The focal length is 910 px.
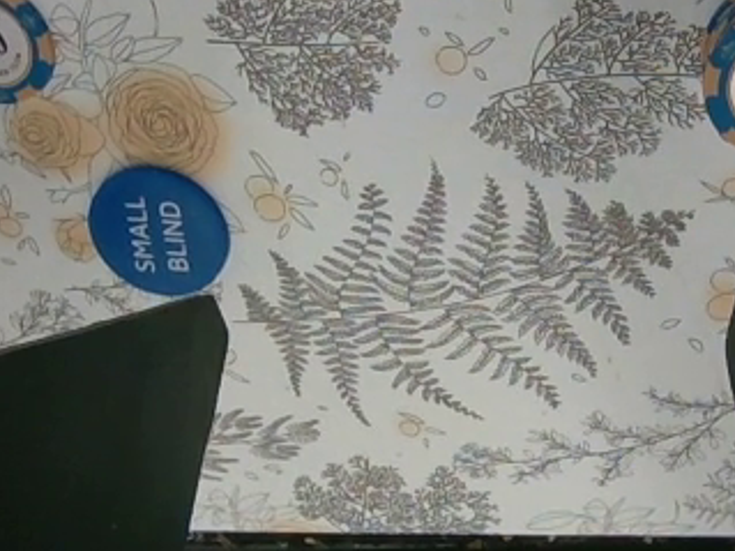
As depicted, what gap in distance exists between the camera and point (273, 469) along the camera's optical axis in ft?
1.21

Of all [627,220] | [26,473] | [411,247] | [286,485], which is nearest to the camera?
[26,473]

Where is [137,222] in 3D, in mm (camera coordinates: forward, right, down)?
(318, -77, -19)

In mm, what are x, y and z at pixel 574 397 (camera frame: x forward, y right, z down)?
(321, 75, 44)

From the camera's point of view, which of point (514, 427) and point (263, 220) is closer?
point (263, 220)

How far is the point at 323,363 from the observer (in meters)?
0.34

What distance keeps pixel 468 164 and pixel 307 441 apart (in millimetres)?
135

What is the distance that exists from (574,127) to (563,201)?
0.03 metres

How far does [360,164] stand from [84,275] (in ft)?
0.38

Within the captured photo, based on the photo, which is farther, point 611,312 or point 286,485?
point 286,485

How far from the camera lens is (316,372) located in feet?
1.11

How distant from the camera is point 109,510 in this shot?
130 millimetres

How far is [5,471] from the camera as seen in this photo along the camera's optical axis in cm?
11.0

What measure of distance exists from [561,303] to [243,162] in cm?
11.6

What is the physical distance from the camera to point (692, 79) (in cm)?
25.4

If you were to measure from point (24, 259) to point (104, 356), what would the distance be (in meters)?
0.23

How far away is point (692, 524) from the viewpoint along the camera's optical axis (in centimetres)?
33.9

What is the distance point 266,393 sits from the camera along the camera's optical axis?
35.0 cm

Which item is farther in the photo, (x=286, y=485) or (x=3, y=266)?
(x=286, y=485)

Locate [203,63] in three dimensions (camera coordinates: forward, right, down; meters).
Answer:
(0.286, -0.050, -0.066)

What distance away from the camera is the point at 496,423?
0.33 meters

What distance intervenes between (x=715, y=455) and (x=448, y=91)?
16.6 centimetres

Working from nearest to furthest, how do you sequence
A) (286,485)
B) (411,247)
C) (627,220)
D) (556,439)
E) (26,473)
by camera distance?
(26,473) → (627,220) → (411,247) → (556,439) → (286,485)
